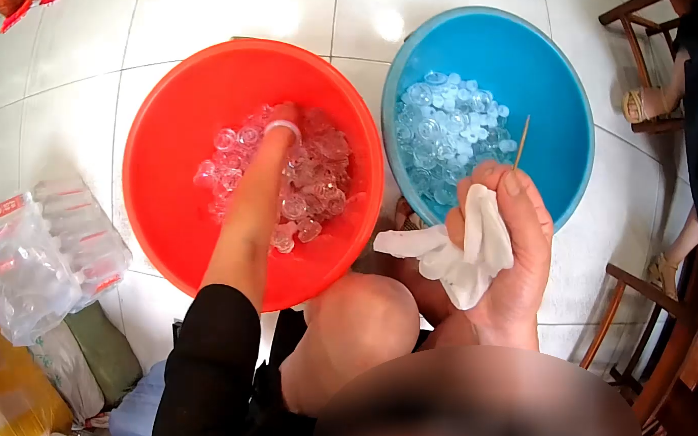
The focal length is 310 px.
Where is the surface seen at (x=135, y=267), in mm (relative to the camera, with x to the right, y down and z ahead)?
(-590, 132, 711)

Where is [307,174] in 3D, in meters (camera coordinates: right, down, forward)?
(-0.076, -0.081, 0.571)

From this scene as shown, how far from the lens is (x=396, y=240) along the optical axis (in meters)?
0.231

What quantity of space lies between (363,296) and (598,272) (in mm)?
870

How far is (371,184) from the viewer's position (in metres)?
0.365

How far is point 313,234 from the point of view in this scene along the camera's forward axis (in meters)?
0.588

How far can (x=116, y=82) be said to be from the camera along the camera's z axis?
619mm

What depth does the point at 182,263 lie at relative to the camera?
494 mm

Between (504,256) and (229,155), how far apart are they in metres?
0.560

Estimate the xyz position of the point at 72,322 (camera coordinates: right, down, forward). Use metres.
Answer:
(-0.776, 0.287, 0.582)

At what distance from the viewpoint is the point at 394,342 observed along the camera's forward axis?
0.940ft

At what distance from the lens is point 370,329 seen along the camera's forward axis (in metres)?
0.290

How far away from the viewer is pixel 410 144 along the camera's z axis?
1.945ft

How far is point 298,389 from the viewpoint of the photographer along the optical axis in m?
0.338

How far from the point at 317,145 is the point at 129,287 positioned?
69.1cm

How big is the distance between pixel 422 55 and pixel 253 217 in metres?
0.447

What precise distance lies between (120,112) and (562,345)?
57.45 inches

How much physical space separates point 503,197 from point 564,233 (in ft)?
2.499
